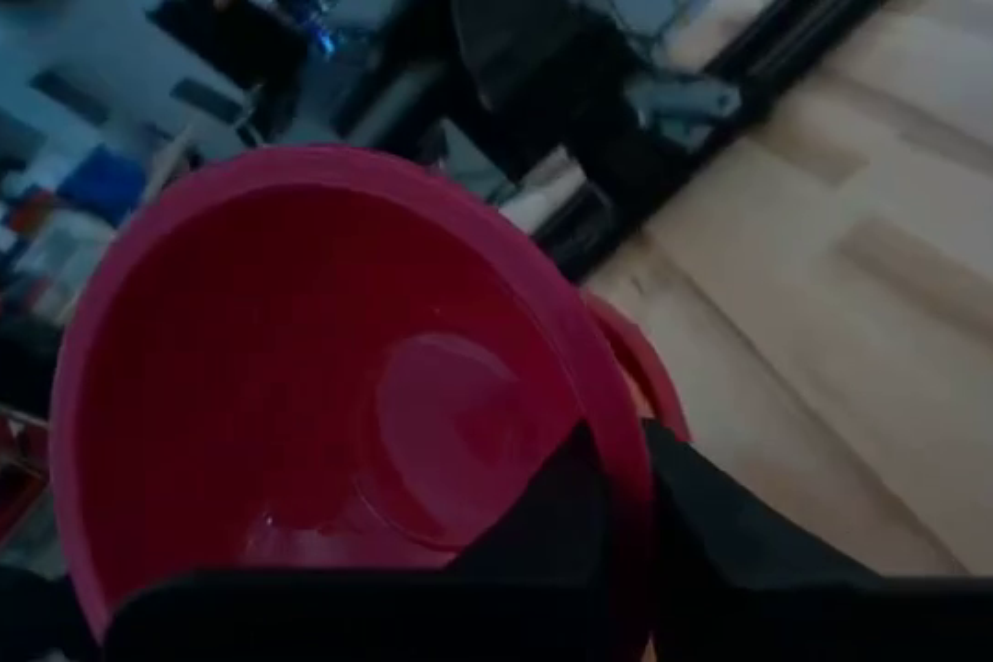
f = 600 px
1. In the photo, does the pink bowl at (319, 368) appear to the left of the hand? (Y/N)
Y
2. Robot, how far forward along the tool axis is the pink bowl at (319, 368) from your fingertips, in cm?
3.4 cm in the pointing direction.
